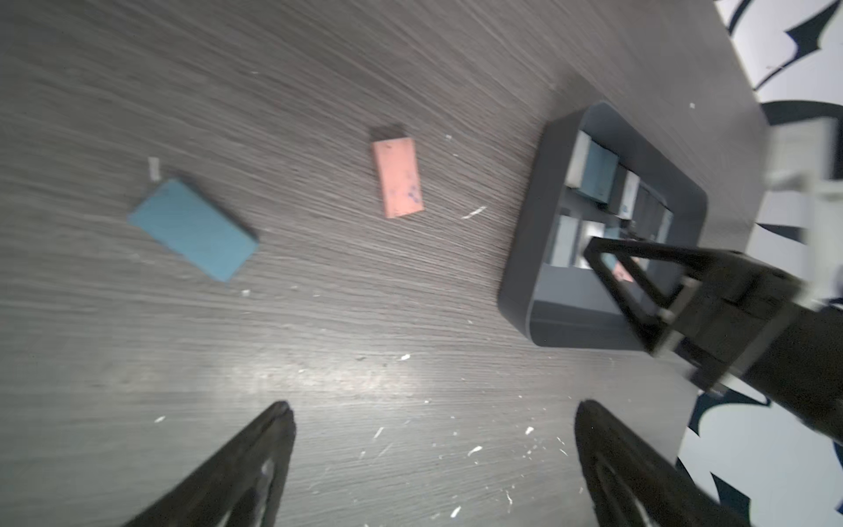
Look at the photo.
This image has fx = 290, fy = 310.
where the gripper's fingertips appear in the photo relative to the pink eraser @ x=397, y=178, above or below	below
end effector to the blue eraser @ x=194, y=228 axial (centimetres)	6.7
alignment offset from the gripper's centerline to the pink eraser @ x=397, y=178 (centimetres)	2.0 left / 4.4 up
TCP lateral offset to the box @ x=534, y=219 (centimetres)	8.5 right
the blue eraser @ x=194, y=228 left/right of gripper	left
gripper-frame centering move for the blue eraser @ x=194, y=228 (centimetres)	11.2 left / 3.5 up
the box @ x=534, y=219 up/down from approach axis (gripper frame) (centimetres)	0.4 up
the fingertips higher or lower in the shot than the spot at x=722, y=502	higher
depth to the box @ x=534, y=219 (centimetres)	23.8
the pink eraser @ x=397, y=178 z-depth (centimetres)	18.5
